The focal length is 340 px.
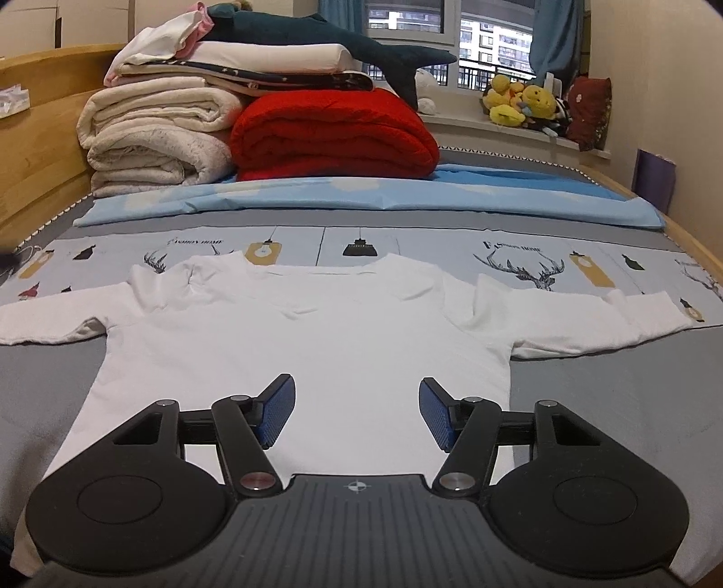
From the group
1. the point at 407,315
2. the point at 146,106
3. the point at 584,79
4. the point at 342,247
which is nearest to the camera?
the point at 407,315

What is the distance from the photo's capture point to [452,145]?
50.38 inches

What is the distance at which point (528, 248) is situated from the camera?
0.60 m

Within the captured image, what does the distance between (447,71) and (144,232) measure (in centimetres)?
208.1

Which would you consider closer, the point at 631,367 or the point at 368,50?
the point at 631,367

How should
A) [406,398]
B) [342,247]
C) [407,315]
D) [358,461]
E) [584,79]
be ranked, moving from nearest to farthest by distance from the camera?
[358,461]
[406,398]
[407,315]
[342,247]
[584,79]

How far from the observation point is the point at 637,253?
2.021ft

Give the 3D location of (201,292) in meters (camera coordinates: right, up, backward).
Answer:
(-0.230, 0.017, -0.459)

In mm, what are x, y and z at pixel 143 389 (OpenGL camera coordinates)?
(-238, -95, -312)

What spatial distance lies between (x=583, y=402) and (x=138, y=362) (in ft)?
1.72

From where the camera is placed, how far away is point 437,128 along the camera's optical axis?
4.085 feet

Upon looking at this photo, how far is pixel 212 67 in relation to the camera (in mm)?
756

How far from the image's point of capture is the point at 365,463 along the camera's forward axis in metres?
0.26

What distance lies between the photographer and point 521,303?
451 millimetres

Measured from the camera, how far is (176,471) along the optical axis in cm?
5.4

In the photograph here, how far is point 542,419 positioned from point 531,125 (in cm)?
164.8

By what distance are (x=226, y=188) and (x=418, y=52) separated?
69.2cm

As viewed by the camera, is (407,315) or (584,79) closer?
(407,315)

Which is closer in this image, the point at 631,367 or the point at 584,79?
the point at 631,367

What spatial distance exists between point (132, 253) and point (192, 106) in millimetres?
534

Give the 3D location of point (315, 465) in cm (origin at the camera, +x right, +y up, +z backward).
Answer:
(-3.6, -13.4, -25.9)

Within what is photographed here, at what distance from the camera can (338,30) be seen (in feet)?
2.66

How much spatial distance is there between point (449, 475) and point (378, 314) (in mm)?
372
